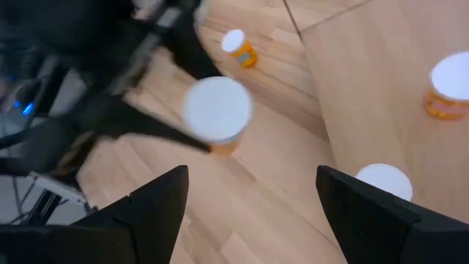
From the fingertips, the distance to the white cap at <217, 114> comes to 0.064 m.
